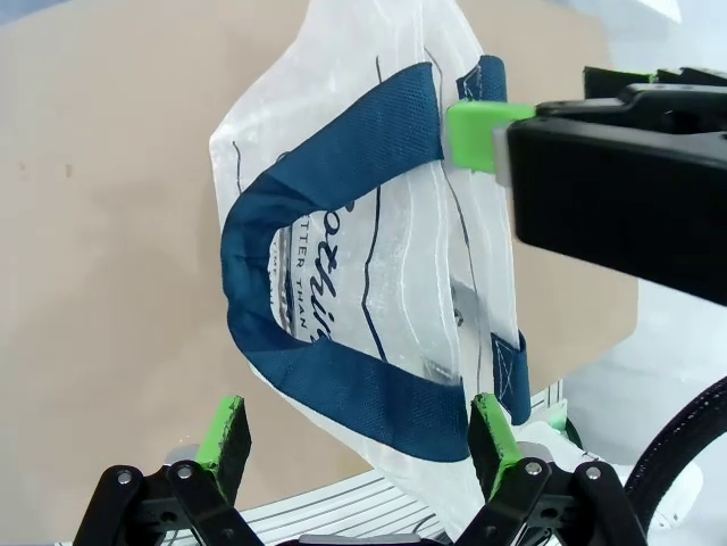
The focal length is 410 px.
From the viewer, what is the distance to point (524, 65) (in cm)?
53.3

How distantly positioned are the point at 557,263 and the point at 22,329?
708mm

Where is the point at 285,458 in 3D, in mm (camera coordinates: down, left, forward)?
(202, 79, 437)

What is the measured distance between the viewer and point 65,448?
327 millimetres

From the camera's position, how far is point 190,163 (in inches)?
14.29

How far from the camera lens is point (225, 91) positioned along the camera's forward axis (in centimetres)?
36.4

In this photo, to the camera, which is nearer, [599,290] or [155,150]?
[155,150]

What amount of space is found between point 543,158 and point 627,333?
0.86 meters

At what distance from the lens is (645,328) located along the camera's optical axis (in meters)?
0.79

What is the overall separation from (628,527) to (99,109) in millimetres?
453

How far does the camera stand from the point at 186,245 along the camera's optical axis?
0.37 m

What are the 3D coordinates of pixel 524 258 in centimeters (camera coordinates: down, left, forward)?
(-3.3, -24.4, 56.1)

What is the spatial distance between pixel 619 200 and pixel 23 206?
0.43 meters

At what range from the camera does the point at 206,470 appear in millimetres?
99

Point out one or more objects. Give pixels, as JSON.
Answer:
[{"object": "navy handle", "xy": [329, 388]}]

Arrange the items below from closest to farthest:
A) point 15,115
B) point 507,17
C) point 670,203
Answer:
point 670,203 → point 15,115 → point 507,17

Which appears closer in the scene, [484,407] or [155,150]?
[484,407]

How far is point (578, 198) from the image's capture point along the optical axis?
0.265ft
